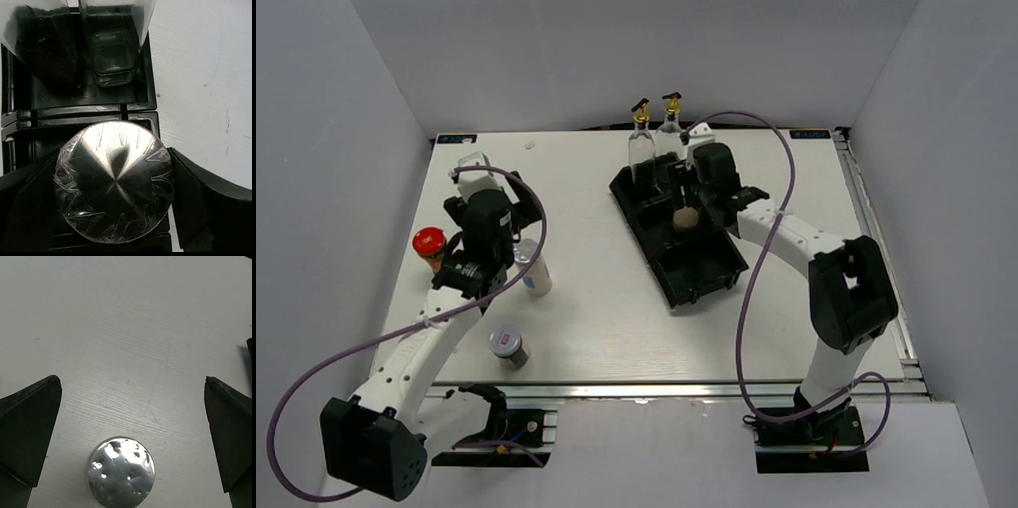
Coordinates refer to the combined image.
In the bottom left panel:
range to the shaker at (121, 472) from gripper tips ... 10.2 centimeters
